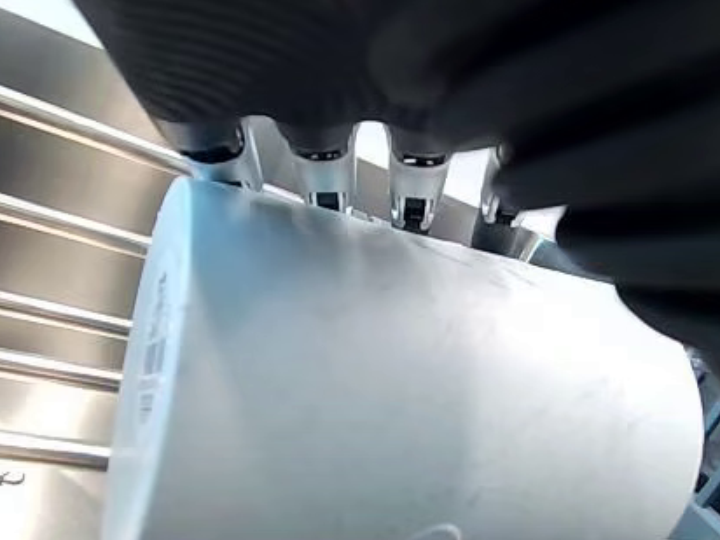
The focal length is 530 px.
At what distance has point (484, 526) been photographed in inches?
4.05

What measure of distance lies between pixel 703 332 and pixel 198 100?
82 mm

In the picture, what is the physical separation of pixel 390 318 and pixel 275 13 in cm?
4.8

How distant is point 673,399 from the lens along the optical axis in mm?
104

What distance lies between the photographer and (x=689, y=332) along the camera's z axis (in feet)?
0.210

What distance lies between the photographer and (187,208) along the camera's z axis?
9.9cm

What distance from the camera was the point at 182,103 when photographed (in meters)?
0.091

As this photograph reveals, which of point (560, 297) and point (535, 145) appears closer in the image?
point (535, 145)

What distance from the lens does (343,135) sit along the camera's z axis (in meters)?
0.102

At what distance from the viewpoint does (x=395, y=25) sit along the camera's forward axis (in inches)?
2.58

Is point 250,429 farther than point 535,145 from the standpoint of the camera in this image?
Yes

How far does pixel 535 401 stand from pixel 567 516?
3.1 centimetres

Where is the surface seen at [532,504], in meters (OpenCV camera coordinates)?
(0.035, 0.047, 0.103)

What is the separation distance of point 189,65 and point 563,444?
93 mm

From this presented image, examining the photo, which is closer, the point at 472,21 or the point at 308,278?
the point at 472,21

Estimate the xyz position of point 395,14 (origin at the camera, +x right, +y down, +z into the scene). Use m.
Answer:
(0.004, -0.031, 0.065)

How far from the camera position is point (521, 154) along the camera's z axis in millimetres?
67

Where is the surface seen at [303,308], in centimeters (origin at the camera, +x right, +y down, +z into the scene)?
(-0.9, 0.6, 8.7)

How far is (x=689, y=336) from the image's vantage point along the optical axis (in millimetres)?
65
